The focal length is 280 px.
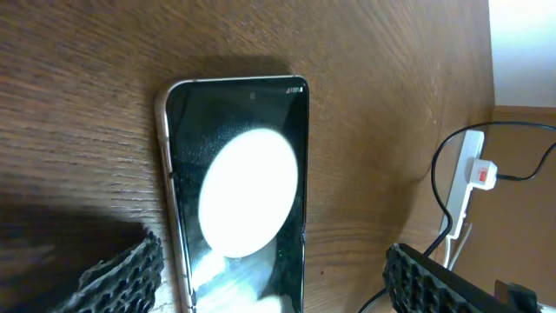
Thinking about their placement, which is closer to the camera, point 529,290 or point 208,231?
point 208,231

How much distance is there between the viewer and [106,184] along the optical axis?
0.09m

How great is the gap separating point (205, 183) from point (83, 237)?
0.04 m

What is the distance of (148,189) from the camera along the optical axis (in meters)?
0.10

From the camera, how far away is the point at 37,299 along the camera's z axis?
3.03 inches

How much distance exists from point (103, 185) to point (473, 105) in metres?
0.65

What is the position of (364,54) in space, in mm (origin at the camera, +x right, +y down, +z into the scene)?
(58, -69, 188)

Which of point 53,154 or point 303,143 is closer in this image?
point 53,154

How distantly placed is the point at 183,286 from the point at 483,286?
2.974 ft

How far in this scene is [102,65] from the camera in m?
0.08

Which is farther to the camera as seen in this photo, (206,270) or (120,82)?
(206,270)

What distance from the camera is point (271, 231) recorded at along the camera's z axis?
13.4 cm

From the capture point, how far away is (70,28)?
7.2 centimetres

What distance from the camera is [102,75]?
79mm

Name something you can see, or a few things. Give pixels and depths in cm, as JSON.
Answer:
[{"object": "phone", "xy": [239, 182], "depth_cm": 11.4}, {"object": "strip", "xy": [466, 174], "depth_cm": 52.8}]

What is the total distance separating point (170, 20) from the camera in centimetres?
9.0

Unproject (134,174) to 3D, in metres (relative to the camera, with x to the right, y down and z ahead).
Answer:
(-0.046, 0.005, 0.090)
